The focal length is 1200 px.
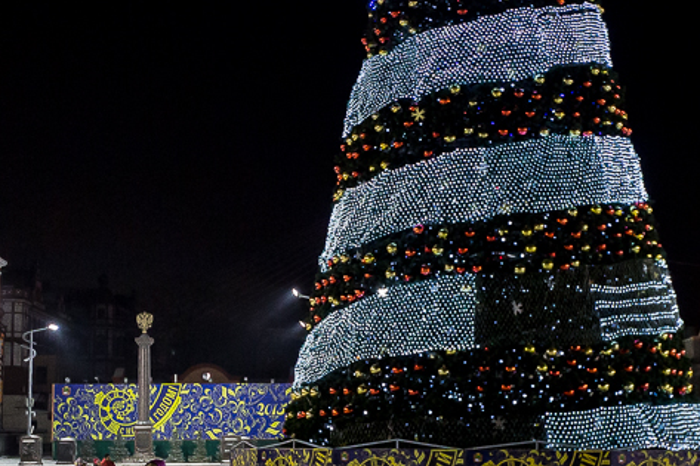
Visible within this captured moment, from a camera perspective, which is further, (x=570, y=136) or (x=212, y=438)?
(x=212, y=438)

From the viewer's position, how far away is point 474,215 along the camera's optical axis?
2045 cm

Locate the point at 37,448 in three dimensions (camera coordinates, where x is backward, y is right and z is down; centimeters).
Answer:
(-5702, -1502, 1039)

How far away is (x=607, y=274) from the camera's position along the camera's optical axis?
66.0ft

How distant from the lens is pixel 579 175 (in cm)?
2045

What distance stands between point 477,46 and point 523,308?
15.6 feet

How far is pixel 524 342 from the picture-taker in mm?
19881

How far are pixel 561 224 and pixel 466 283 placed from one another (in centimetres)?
186

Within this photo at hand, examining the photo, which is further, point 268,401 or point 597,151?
point 268,401

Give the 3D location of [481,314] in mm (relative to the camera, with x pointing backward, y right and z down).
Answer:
(-20255, 2227, 1380)

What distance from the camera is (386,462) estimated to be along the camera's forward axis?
1934 centimetres

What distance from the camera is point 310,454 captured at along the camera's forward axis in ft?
66.4

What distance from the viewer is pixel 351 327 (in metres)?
21.4

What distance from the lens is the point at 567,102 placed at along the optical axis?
20.8 m

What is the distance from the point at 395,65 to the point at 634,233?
532cm

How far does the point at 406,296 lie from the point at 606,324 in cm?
343

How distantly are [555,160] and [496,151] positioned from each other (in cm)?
101

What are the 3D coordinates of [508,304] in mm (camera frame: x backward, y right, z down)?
(-20098, 2654, 1195)

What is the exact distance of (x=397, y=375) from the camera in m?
20.6

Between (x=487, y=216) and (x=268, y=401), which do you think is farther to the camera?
(x=268, y=401)

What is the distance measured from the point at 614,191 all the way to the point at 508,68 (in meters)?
2.83
